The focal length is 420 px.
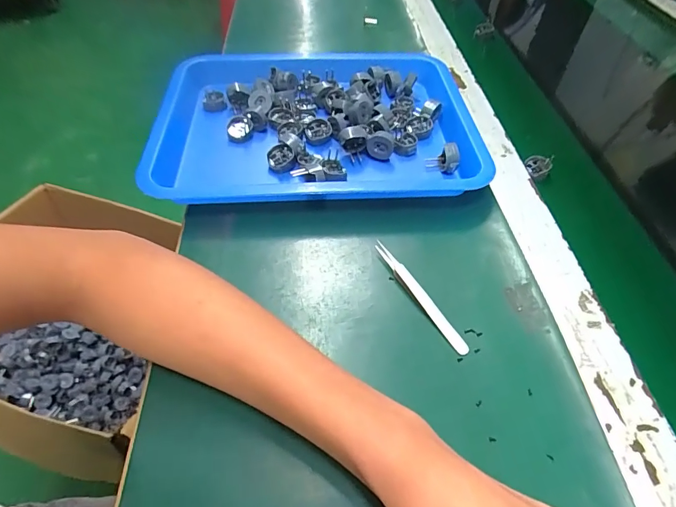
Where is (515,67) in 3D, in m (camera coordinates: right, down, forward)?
(0.280, -0.293, 0.654)

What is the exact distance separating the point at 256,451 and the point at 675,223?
132.5 centimetres

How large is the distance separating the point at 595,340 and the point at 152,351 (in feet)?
1.028

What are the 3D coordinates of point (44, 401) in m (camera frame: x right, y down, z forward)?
(-0.552, 0.279, 0.781)

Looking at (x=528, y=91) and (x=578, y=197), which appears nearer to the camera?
(x=578, y=197)

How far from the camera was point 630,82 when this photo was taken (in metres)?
1.149

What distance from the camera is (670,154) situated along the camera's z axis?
3.555ft

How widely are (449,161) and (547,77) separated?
964mm

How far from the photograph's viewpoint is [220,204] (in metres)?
0.396

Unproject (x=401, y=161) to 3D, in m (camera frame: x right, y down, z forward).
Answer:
(0.067, -0.098, 0.440)

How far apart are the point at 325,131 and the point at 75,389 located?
715mm

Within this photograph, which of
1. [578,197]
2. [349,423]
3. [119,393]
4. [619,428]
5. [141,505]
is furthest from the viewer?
[119,393]

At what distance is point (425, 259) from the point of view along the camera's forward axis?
368mm

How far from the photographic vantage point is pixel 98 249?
27.3 cm

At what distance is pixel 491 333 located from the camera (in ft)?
1.017

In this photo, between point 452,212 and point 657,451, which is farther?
point 452,212

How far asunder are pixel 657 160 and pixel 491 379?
116.2 centimetres

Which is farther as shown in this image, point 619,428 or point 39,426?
point 39,426

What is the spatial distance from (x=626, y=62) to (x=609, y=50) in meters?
0.072

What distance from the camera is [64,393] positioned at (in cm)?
79.1

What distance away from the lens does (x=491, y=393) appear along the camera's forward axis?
280 mm

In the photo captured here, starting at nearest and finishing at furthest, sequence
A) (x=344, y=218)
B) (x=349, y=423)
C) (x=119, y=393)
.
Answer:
1. (x=349, y=423)
2. (x=344, y=218)
3. (x=119, y=393)

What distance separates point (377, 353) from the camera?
0.301m
